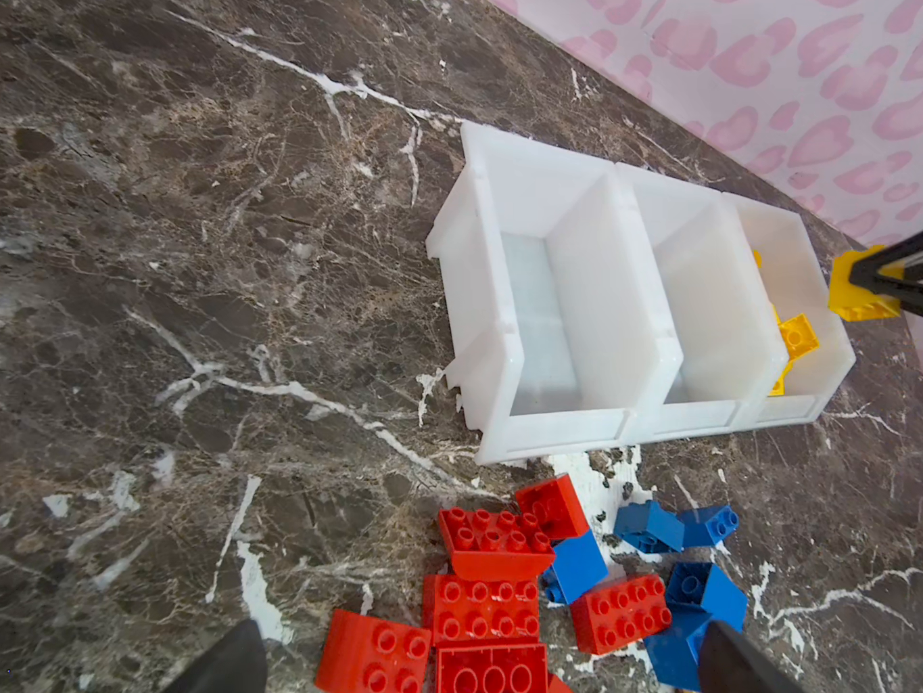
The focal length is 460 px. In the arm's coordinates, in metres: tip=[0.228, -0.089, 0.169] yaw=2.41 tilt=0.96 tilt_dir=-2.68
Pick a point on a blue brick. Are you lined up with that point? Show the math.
Blue brick: at (650, 526)
Where the gripper would land if lowered straight down: (330, 611)
Error right in the picture: about 0.193 m
Error up in the picture: about 0.044 m
Picture right, in the arm's axes = (cos(yaw), sin(yaw)) = (cos(2.41), sin(2.41)) = (-0.744, 0.668)
Picture up, in the arm's axes = (-sin(yaw), cos(yaw)) = (-0.668, -0.744)
Move = error right * picture right + error up * picture up = 0.193 * (-0.744, 0.668) + 0.044 * (-0.668, -0.744) = (-0.173, 0.096) m
New position = tip + move = (0.228, -0.089) + (-0.173, 0.096) = (0.055, 0.007) m
Length of the move = sqrt((-0.173)^2 + 0.096^2) = 0.198 m
Lined up (within 0.02 m)? 0.198 >= 0.02, so no
